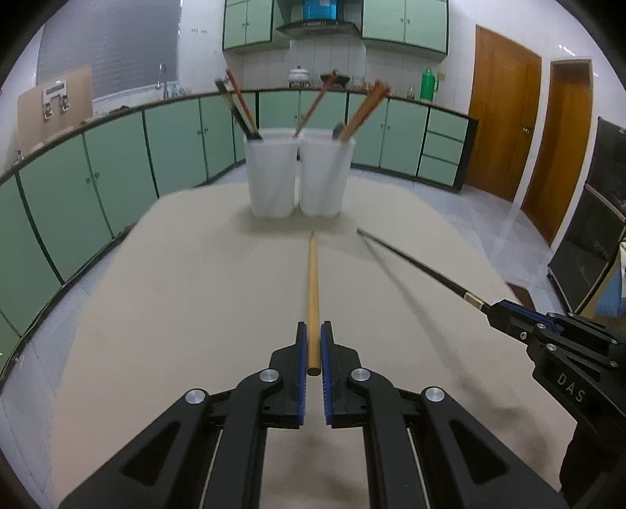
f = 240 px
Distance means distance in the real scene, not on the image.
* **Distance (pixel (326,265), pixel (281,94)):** 7.8 ft.
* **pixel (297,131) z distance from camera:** 0.9 ft.
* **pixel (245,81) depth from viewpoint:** 7.5 ft.
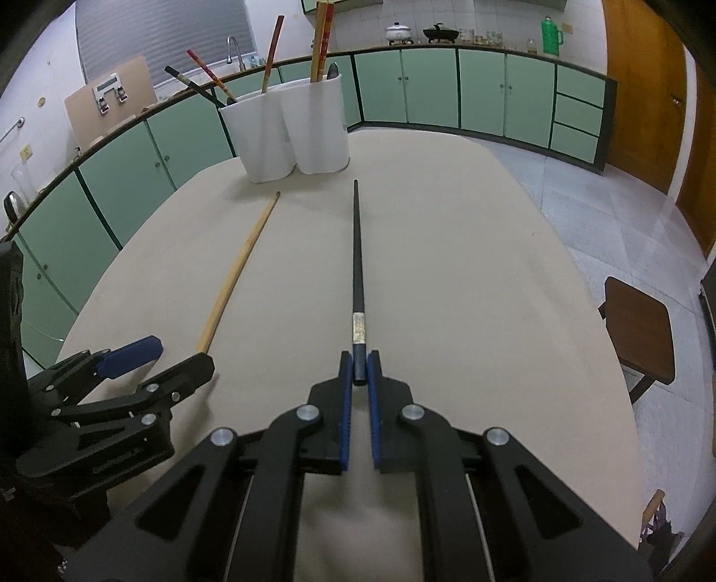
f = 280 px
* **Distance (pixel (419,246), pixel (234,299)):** 0.5 ft.
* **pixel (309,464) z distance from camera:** 0.2 ft.
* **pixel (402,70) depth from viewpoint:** 5.4 ft.
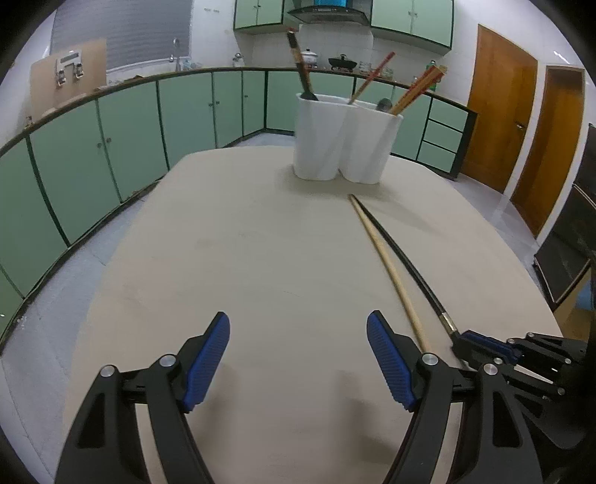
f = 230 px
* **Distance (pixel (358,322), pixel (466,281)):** 0.5 ft.
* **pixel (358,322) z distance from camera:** 0.6 ft.
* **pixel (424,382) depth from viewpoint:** 0.2 ft.
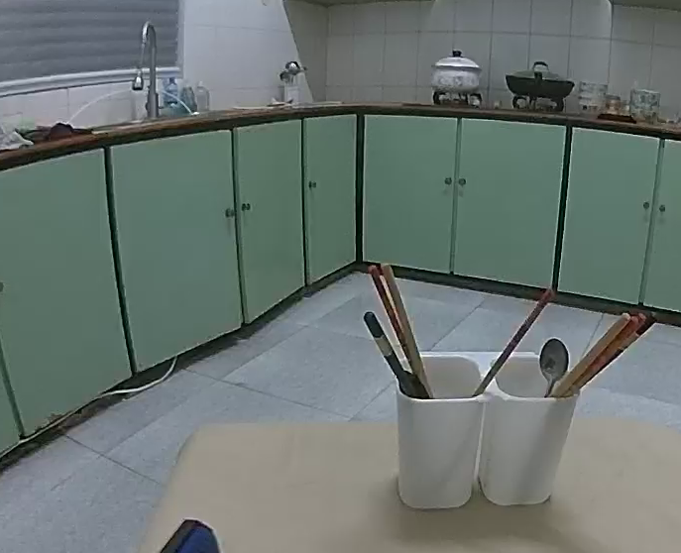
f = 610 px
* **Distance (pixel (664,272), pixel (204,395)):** 5.8 ft.
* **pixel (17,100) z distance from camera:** 6.0 ft.
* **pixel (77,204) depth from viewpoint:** 5.1 ft.
